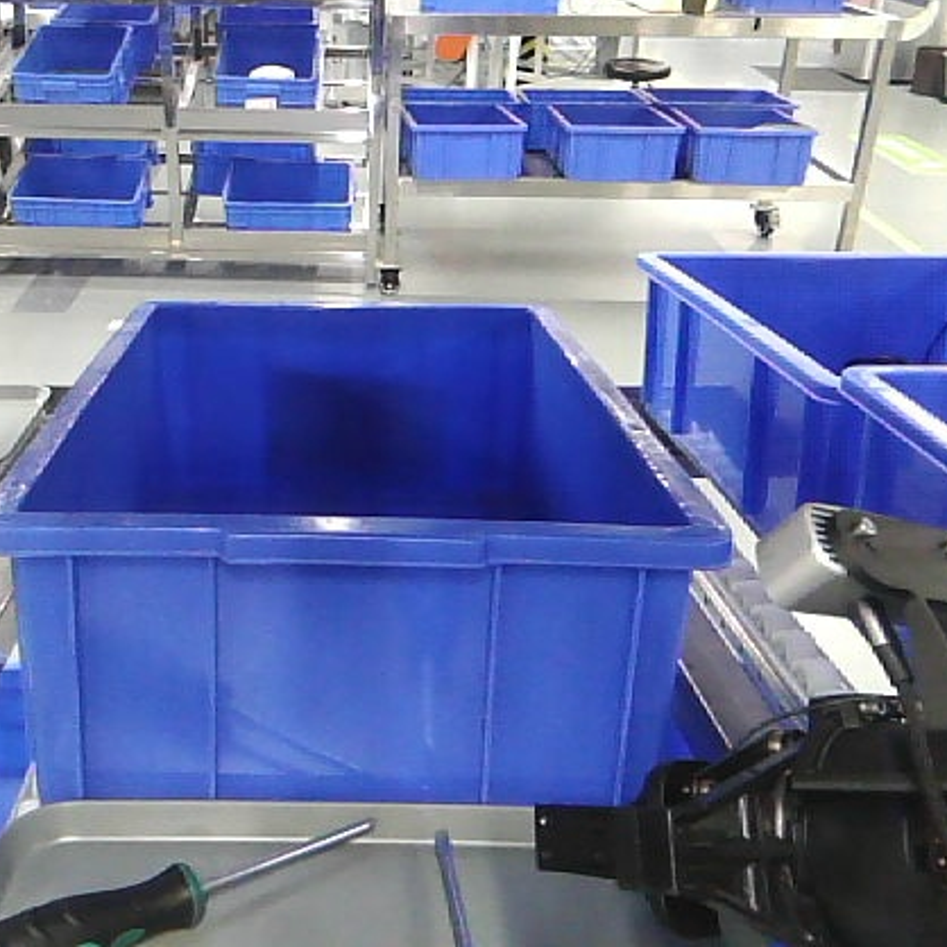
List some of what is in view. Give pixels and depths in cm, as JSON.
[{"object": "large blue bin", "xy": [268, 551], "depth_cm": 51.0}]
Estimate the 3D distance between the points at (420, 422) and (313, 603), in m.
0.45
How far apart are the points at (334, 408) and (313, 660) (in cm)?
44.6
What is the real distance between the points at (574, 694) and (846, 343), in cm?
80.9
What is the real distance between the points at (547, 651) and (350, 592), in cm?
10.1
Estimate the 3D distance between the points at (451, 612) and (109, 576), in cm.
16.6
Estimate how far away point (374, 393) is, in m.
0.97
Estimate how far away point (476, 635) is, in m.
0.54
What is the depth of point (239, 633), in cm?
54.7
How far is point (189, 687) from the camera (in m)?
0.56
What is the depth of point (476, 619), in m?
0.54
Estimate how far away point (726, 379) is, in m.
0.97
